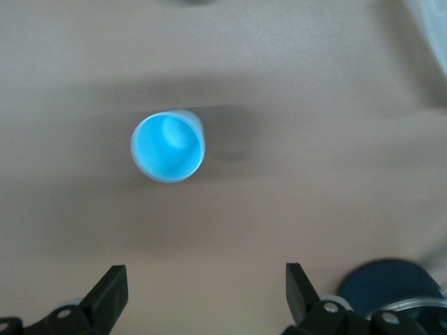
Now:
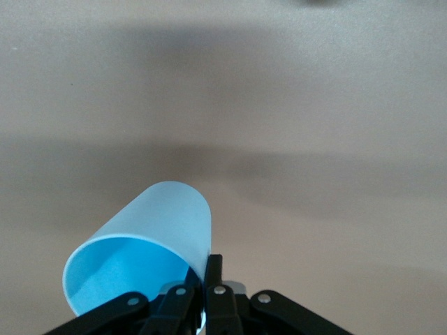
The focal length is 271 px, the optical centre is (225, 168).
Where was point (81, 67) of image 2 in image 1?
[42, 64]
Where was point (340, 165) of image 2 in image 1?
[242, 115]
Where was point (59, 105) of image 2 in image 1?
[27, 96]
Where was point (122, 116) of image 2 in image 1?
[77, 98]
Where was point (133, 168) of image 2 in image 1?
[90, 140]
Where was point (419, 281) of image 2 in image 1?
[327, 206]
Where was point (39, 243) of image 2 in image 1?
[20, 222]
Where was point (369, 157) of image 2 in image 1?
[260, 106]
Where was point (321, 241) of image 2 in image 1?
[245, 182]
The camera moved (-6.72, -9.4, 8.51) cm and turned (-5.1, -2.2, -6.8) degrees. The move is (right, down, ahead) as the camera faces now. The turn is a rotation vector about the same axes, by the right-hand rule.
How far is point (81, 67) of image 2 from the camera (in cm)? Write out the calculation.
Match in image 1: (42, 64)
Lens distortion: small
Without the rotation = (42, 64) rotated by (5.1, 2.2, 6.8) degrees = (65, 17)
Disparity in y = 17 - 67 = -50 px
Pixels from centre = 17 - 168 = -151 px
Depth = (focal length · move down - pixels from centre · move ahead) / disparity = (271 · (-9.4) - (-151) · 8.51) / (-50) = (-2547.4 - (-1285.01)) / (-50) = -1262.39 / (-50) = 25.2 cm
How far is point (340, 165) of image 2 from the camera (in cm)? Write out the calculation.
Match in image 1: (242, 115)
Lens distortion: small
Without the rotation = (242, 115) rotated by (5.1, 2.2, 6.8) degrees = (261, 92)
Disparity in x = 261 - 340 = -79 px
Pixels from centre = 261 - 225 = 36 px
Depth = (focal length · move right - pixels from centre · move ahead) / disparity = (271 · (-6.72) - 36 · 8.51) / (-79) = (-1821.12 - 306.36) / (-79) = -2127.48 / (-79) = 26.9 cm
